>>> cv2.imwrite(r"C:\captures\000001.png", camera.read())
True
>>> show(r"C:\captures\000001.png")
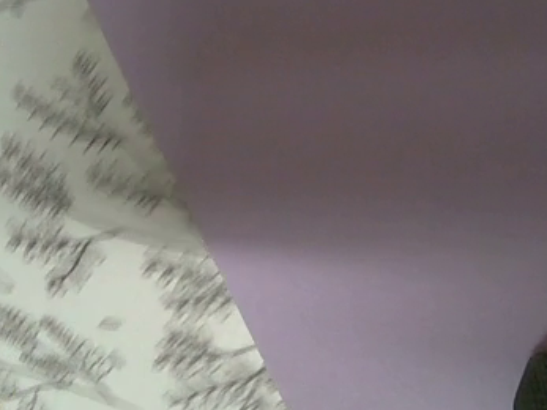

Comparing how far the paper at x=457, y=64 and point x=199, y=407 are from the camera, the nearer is the paper at x=457, y=64.
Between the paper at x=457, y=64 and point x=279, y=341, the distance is 57 millimeters.
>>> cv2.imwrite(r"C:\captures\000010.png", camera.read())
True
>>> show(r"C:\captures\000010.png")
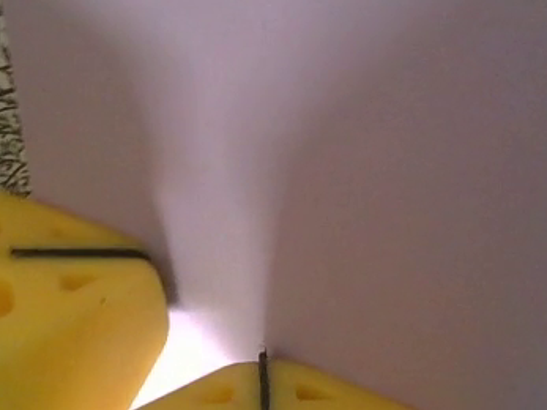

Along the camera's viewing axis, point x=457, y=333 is 82 millimeters out.
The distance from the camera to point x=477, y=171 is 71 millimeters.
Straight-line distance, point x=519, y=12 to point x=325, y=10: 21 millimeters.
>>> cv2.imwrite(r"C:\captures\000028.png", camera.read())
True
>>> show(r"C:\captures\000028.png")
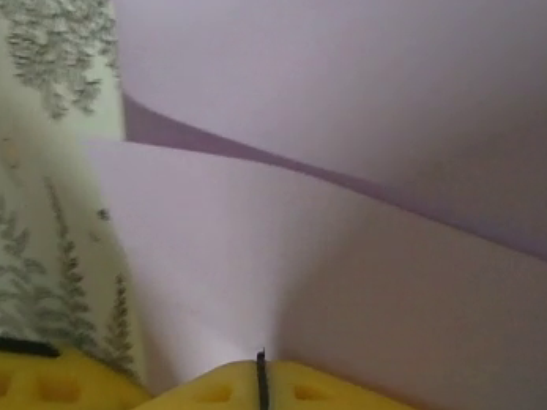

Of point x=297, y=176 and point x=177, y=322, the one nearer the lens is point x=297, y=176.
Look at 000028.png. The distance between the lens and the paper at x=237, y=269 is 101 millimeters.
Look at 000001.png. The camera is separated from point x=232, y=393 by 119 millimeters.
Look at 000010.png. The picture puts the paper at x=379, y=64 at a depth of 70 millimeters.
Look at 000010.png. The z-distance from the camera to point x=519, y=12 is 61 millimeters.
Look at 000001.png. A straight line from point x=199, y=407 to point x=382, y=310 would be 45 millimeters long.
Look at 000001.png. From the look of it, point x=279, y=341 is 111 millimeters from the camera.
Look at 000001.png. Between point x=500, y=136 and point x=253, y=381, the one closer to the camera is point x=500, y=136.
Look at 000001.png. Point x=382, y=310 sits 102 millimeters from the camera.
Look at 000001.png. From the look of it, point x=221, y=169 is 105 millimeters from the camera.
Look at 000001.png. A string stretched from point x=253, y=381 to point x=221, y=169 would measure 40 millimeters.
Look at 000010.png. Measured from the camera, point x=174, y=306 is 105 millimeters away.
